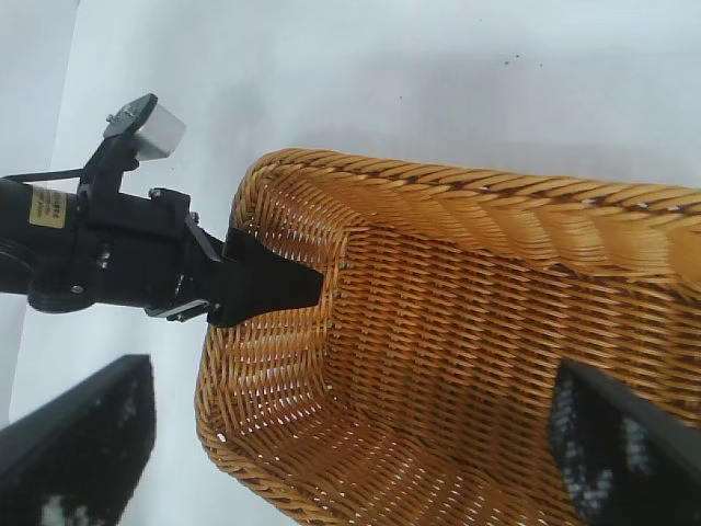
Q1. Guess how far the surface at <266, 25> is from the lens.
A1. It's about 0.472 m away.

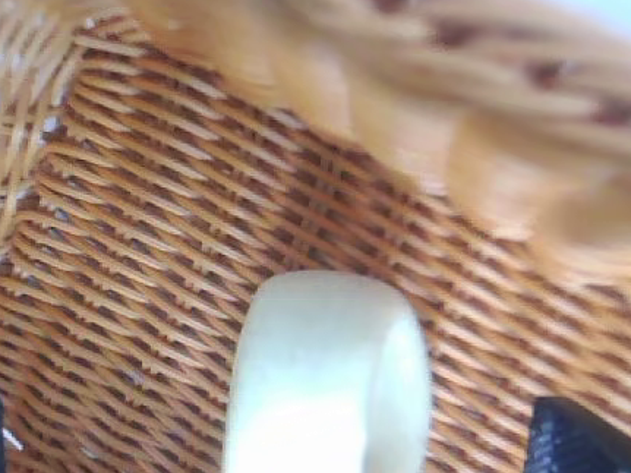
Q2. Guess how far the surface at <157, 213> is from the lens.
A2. It's about 0.198 m away.

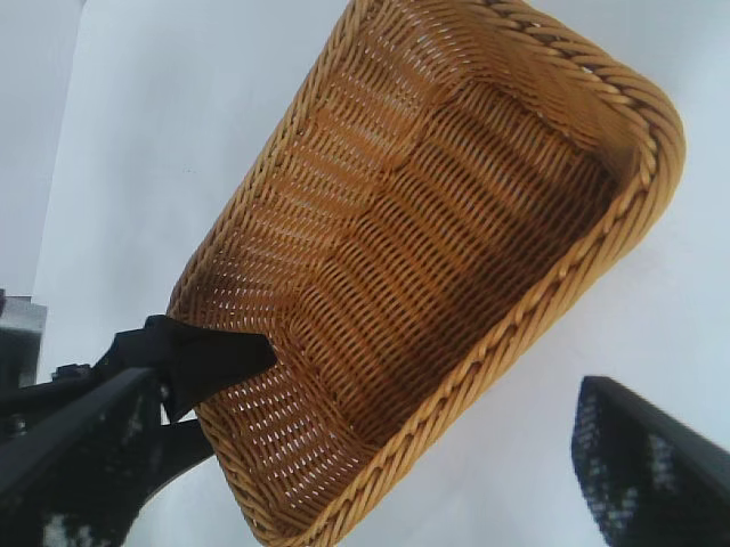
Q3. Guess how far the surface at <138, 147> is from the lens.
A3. It's about 0.566 m away.

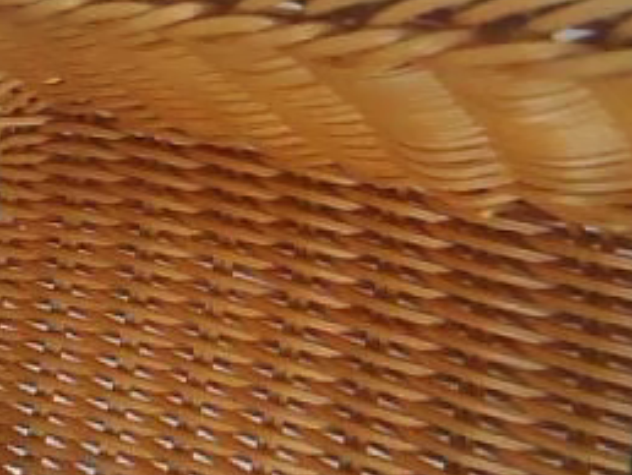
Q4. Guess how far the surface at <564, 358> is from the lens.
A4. It's about 0.312 m away.

